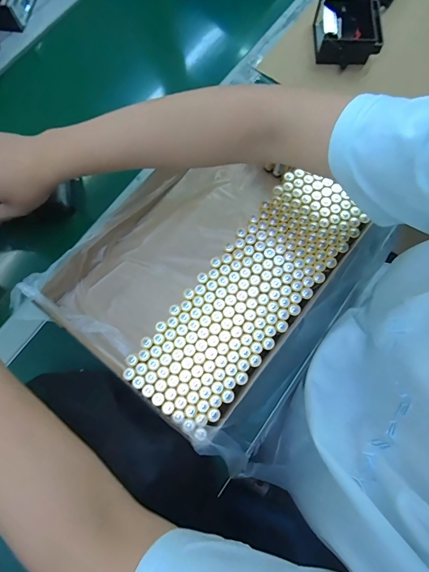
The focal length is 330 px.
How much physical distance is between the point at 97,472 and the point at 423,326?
284 millimetres

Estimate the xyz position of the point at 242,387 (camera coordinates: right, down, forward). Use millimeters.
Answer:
(31, 112, 359)

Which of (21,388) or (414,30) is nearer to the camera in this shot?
(21,388)

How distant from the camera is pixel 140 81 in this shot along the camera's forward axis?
981 mm

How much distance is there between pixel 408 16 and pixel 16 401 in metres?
0.928

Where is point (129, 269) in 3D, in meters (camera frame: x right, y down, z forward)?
(-0.112, -0.021, 0.444)

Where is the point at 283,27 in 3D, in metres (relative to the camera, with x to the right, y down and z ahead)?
(0.113, -0.420, 0.551)

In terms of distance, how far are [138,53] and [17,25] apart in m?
0.421

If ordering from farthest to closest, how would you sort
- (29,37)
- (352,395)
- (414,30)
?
(414,30) → (29,37) → (352,395)

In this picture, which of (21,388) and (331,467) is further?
(21,388)

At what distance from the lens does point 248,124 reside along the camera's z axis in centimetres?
32.4

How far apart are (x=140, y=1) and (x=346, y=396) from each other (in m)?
0.953

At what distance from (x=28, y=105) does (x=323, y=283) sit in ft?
3.078

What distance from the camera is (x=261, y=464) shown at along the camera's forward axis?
0.400 meters

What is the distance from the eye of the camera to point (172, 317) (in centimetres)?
37.8

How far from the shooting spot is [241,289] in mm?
386

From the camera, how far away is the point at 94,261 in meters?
0.429

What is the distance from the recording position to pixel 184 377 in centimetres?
36.1

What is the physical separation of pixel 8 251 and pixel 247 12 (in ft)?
2.668

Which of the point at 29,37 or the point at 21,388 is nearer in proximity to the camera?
the point at 21,388

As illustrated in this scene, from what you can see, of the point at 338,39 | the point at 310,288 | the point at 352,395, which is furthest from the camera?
the point at 338,39

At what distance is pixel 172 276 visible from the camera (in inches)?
17.43

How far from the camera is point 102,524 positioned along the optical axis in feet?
0.770
